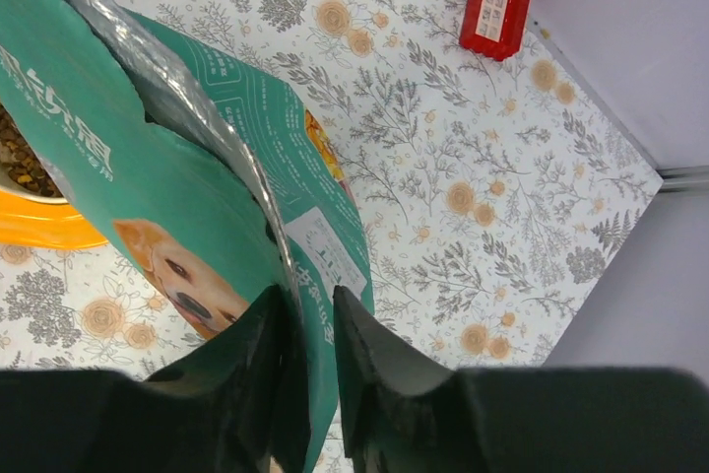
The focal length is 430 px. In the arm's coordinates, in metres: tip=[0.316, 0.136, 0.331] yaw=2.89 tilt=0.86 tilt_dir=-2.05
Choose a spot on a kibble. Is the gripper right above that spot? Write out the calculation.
Kibble: pixel (18, 158)
Where the gripper would land: (237, 246)
Offset right in the picture ≈ -0.194 m
Offset up in the picture ≈ 0.085 m
Picture right, in the arm's axes = (cos(yaw), sin(yaw)) = (cos(2.89), sin(2.89)) = (-0.969, 0.249)
Picture up, in the arm's axes = (-sin(yaw), cos(yaw)) = (-0.249, -0.969)
Move = offset right * picture right + offset up * picture up = -0.194 * (-0.969, 0.249) + 0.085 * (-0.249, -0.969) = (0.167, -0.131) m
Goal = tip + move = (0.316, 0.136) + (0.167, -0.131) = (0.483, 0.005) m
Length of the move = sqrt(0.167^2 + (-0.131)^2) = 0.212 m
Lined up (within 0.02 m)? 0.212 >= 0.02, so no
